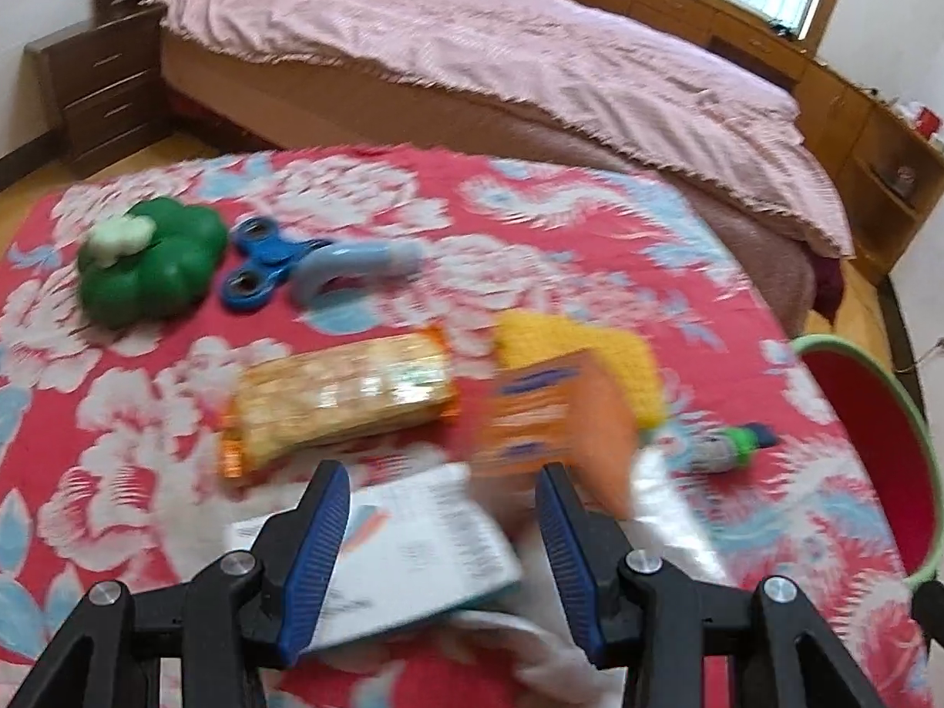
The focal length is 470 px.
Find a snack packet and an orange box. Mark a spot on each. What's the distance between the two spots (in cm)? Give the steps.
Snack packet: at (339, 400), depth ≈ 17.8 cm
Orange box: at (551, 424), depth ≈ 14.7 cm
Difference in the image plane ≈ 7.5 cm
Depth difference = 17.8 - 14.7 = 3.1 cm
Distance = √(difference in the image plane² + depth difference²) = √(7.5² + 3.1²) = 8.1 cm
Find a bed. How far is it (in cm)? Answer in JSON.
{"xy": [493, 42], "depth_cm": 82.3}
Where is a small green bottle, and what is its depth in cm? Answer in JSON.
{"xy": [732, 447], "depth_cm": 19.2}
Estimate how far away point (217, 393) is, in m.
0.19
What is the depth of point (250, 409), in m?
0.17
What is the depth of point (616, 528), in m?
0.09
